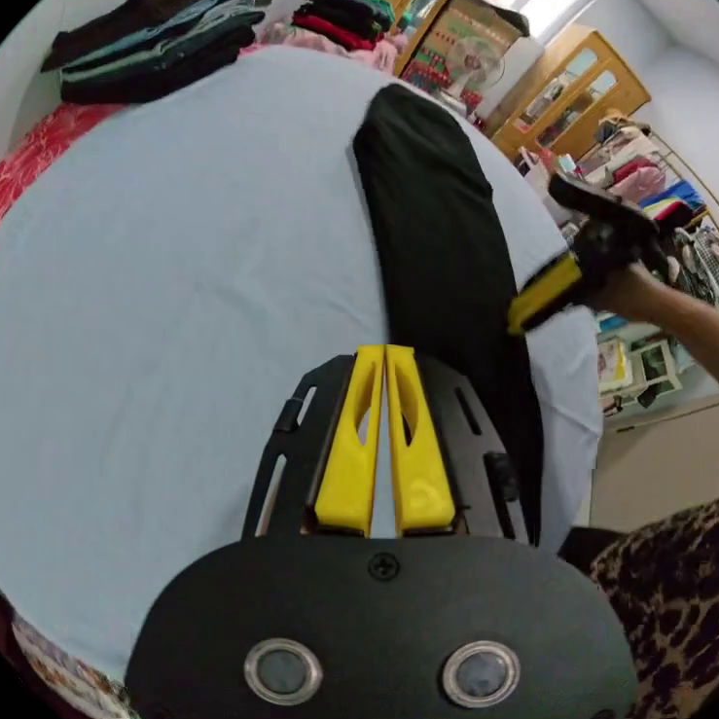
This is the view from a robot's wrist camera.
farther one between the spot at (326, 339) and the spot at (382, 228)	spot at (382, 228)
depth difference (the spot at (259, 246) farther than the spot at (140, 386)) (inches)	2.5
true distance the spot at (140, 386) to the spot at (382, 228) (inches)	10.8
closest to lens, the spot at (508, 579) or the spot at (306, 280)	spot at (508, 579)
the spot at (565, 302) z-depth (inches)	8.3
